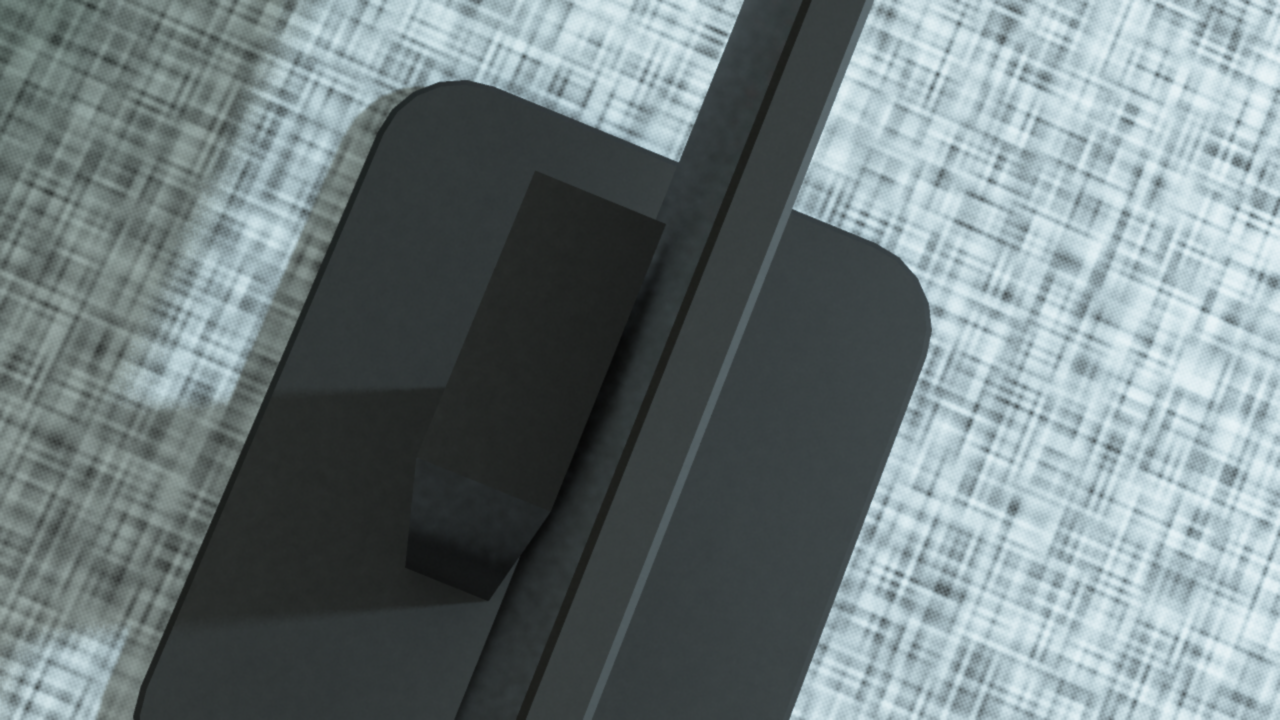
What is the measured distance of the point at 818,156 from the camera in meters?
0.743

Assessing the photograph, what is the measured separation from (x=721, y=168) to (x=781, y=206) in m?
0.045

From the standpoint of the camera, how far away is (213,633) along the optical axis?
27.37 inches

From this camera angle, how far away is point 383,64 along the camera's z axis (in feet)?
2.409

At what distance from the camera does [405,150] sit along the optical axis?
72.1 cm

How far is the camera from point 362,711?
0.696 m

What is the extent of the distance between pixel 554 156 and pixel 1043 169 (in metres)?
0.146

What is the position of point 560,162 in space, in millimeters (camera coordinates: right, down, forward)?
(-23, -56, 725)

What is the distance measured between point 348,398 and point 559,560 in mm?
366

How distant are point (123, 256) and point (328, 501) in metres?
0.092

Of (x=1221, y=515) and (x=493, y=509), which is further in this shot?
(x=1221, y=515)

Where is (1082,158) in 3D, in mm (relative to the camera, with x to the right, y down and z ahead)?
(131, -60, 751)

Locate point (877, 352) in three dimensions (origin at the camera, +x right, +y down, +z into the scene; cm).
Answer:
(6.8, -0.2, 72.5)

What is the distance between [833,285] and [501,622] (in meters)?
0.227

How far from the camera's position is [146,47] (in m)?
0.728

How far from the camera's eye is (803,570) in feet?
2.342

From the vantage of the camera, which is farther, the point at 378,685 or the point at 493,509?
the point at 378,685

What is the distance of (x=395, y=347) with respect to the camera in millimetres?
712

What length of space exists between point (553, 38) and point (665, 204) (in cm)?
16.6

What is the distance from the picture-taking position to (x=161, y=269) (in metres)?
0.719
